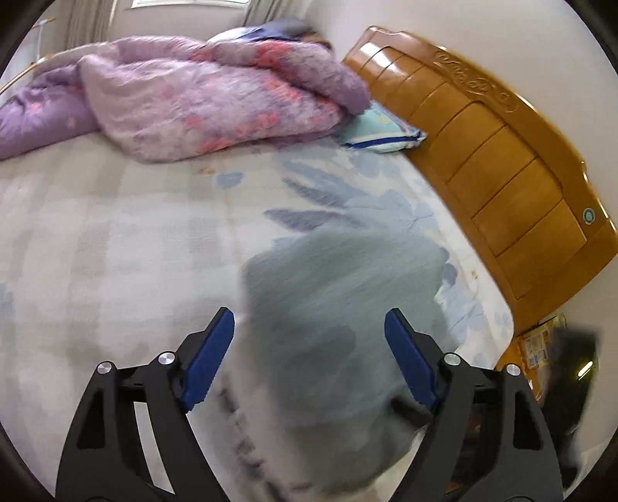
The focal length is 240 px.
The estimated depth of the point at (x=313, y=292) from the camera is 14.4 cm.
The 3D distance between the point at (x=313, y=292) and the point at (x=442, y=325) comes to 17.0 cm.
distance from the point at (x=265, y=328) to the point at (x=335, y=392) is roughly 6.0 cm
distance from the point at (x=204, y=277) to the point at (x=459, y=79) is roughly 117.4 cm
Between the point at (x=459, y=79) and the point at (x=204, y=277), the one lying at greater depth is the point at (x=459, y=79).
